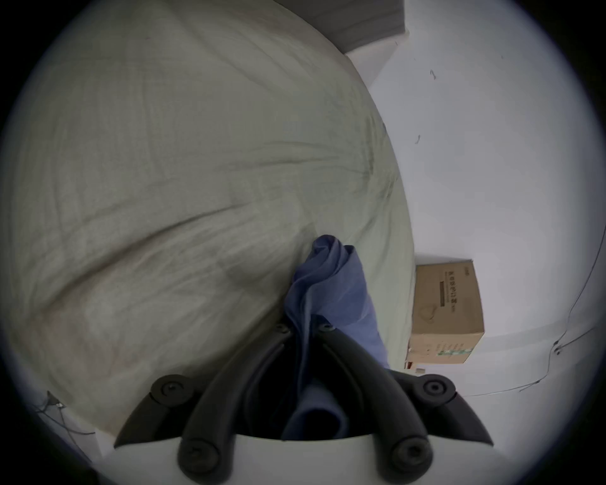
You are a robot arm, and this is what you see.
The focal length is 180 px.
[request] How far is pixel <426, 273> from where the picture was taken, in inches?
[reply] Depth: 45.1 inches.
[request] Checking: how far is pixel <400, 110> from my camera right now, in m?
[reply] Estimated at 0.694 meters.
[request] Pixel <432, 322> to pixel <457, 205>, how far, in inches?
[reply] Estimated: 29.3 inches.
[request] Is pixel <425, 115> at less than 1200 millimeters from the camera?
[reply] yes
